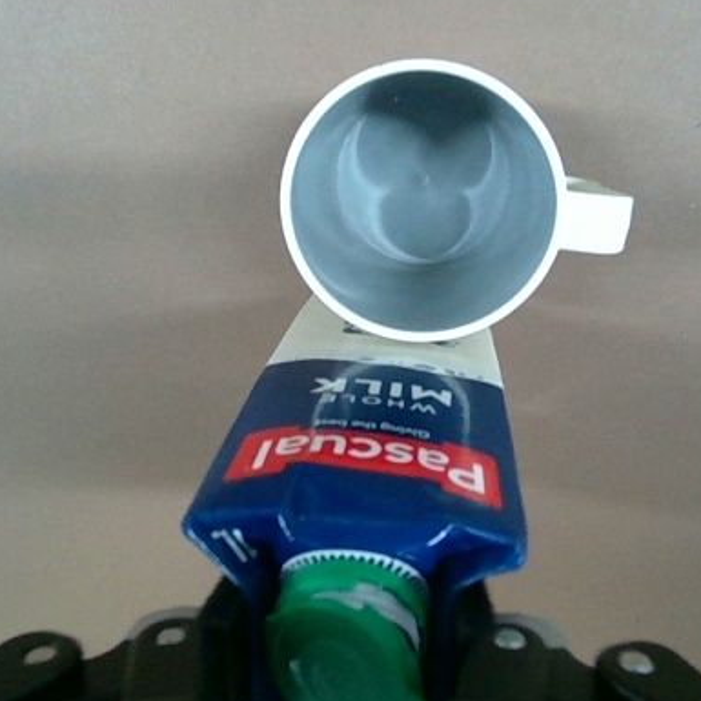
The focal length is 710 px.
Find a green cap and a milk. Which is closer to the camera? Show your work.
Green cap: at (354, 680), depth ≈ 12.4 cm
Milk: at (372, 459), depth ≈ 14.6 cm
Depths: 12.4 < 14.6
Closer to the camera: green cap
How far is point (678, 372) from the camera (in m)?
0.313
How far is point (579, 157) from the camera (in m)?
0.287
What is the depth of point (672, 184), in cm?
28.8
